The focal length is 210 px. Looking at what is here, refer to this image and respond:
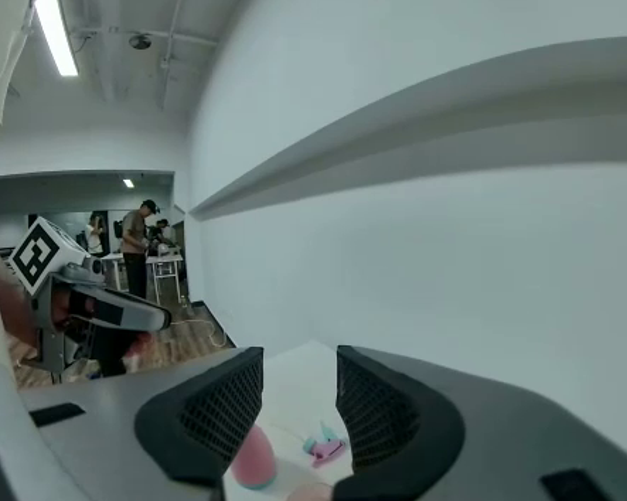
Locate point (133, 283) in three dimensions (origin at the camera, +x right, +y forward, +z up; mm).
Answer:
(-2544, 2467, -496)

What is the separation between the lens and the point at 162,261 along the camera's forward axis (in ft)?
9.697

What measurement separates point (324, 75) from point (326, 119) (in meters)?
0.145

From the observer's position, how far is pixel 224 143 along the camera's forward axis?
1240 mm

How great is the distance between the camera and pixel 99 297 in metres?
0.150

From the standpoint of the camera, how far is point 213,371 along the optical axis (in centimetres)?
7.5

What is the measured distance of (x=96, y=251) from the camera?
3.024 metres

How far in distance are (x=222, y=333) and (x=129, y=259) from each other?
174.3cm

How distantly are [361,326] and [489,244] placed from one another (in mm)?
450

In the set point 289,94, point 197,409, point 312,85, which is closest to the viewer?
point 197,409

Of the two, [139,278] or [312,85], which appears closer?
[312,85]

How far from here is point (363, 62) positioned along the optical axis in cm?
41.2

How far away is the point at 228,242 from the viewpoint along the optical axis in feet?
5.855

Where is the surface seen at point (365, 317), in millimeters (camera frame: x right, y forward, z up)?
(171, 678, -218)

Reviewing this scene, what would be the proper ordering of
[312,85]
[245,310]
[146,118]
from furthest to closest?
1. [146,118]
2. [245,310]
3. [312,85]

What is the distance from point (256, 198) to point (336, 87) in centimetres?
89.2

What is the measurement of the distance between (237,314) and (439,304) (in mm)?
1647

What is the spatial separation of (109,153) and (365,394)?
3773mm

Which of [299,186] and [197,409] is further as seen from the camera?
[299,186]

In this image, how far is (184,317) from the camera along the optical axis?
102.98 inches

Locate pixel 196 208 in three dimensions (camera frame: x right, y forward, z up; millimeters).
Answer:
(-1417, 2352, 504)

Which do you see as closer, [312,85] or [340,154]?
[312,85]

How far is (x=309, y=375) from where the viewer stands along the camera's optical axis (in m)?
0.604
